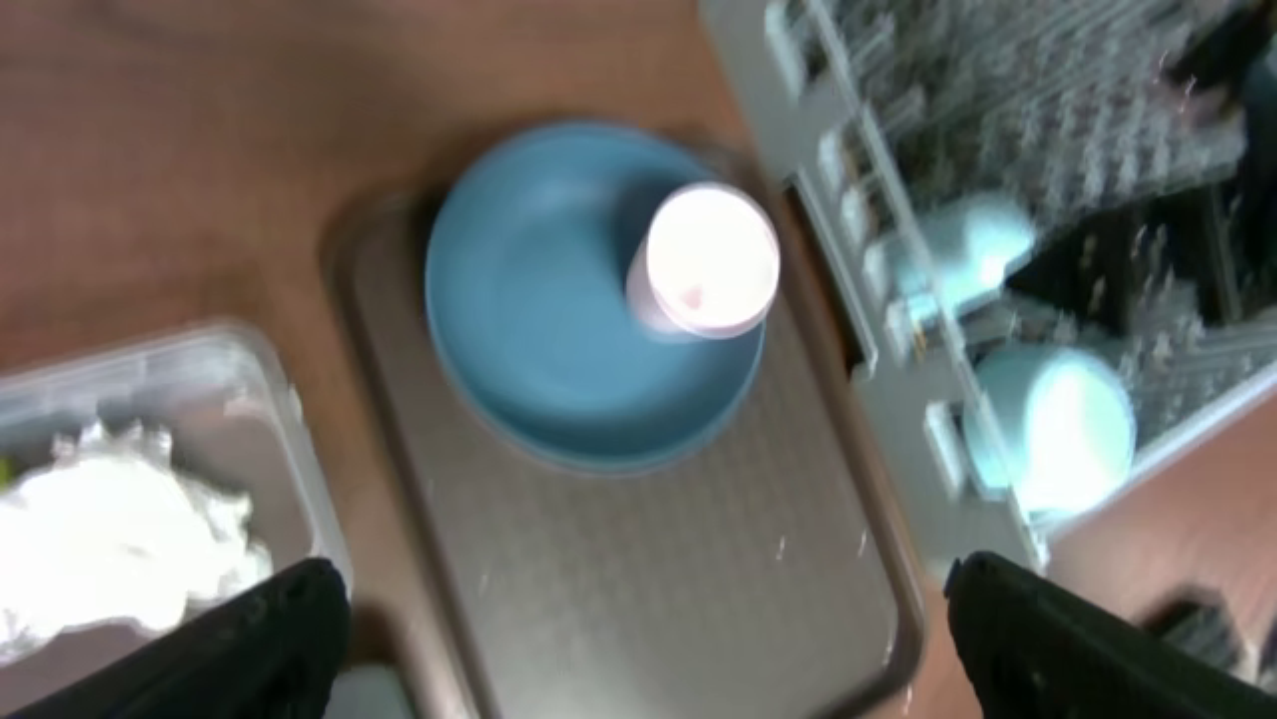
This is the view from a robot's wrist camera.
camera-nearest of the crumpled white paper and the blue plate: The crumpled white paper
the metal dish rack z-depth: 445 mm
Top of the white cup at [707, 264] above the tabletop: 92 mm
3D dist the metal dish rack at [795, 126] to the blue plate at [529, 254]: 203 mm
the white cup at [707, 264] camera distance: 354 mm
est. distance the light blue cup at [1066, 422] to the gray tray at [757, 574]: 222 mm
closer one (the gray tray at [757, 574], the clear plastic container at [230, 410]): The clear plastic container
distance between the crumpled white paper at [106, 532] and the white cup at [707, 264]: 304 mm
